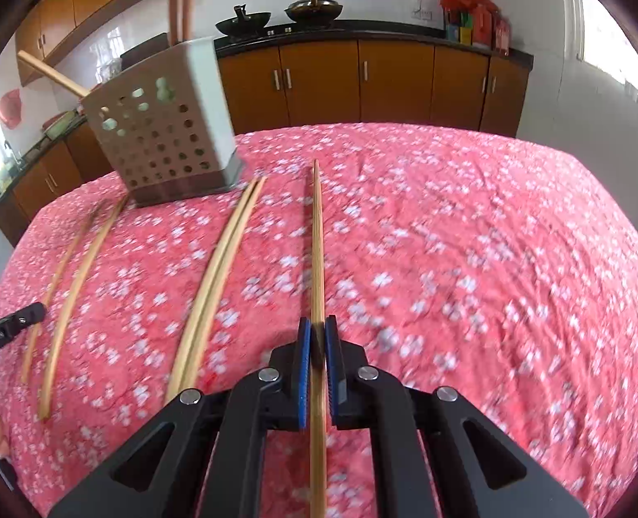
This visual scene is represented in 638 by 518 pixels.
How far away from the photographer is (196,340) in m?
0.126

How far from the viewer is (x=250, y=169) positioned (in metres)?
0.245

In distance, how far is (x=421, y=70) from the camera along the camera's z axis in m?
0.990

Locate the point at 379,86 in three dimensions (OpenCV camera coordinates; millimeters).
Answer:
(314, -892, 1077)

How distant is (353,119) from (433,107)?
0.485m

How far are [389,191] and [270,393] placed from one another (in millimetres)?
184

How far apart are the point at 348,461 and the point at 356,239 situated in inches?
5.28

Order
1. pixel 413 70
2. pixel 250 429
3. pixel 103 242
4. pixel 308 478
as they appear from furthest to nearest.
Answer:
pixel 413 70 > pixel 103 242 > pixel 308 478 > pixel 250 429

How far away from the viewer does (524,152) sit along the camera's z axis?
0.271m

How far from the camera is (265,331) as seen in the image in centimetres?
13.2

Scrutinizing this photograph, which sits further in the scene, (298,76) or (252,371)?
(298,76)

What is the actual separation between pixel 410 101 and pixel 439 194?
4.268 feet

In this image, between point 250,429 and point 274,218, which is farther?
point 274,218

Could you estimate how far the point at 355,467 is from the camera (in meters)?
0.084

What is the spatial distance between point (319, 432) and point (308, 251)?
109 mm

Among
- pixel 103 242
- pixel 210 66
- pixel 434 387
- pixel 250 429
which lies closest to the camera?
pixel 250 429

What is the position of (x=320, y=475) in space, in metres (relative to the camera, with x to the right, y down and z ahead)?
(0.001, 0.094, 0.081)

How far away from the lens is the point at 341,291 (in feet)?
0.478

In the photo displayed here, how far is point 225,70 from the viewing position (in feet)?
3.057

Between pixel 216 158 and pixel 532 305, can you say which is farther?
pixel 216 158

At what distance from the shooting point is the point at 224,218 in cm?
19.7

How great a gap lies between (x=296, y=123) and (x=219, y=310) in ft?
4.328

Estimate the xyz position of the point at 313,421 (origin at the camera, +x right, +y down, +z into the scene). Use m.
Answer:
(-0.002, 0.074, 0.099)
